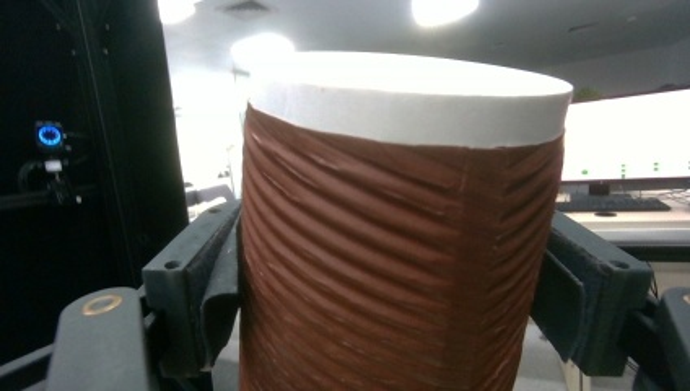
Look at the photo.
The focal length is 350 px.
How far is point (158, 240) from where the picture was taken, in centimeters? roughly 134.8cm
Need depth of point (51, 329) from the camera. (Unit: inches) roughly 45.7in
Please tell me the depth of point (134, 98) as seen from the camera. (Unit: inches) roughly 50.0in
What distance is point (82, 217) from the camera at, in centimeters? roughly 124.6cm
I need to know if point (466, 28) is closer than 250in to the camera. yes
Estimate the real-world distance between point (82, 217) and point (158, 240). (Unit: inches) roughly 10.3in
